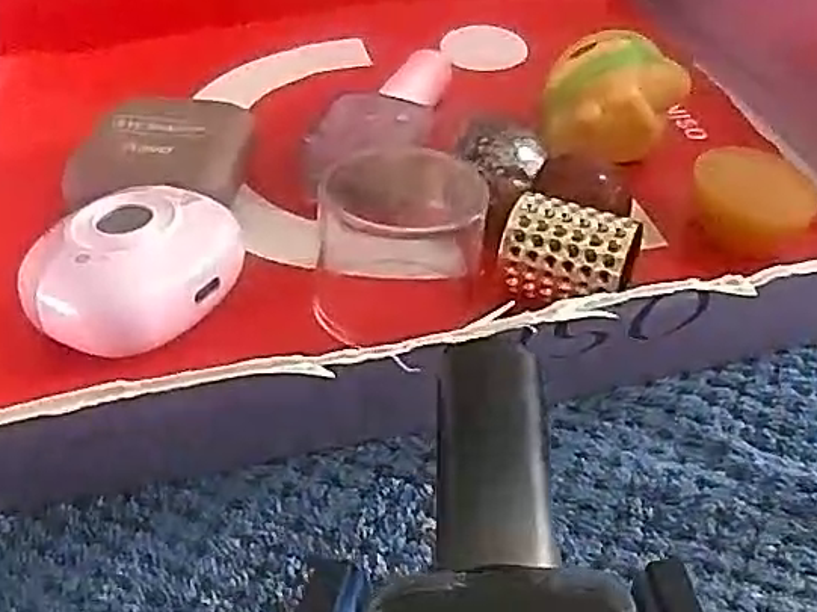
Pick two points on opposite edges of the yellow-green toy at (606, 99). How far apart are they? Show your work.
Real size ≈ 3.9 cm
Opposite edges: (551, 67), (663, 133)
Size in the image = √((663 - 551)² + (133 - 67)²) = 130 px
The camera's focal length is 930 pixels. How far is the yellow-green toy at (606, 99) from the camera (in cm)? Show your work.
Distance = focal length · real size / size in the image = 930 · 3.9 / 130 = 27.9 cm
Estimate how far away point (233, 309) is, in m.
0.22
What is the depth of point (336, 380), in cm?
16.1
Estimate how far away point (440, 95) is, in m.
0.29
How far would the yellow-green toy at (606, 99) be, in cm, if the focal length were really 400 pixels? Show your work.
Distance = focal length · real size / size in the image = 400 · 3.9 / 130 = 12.0 cm
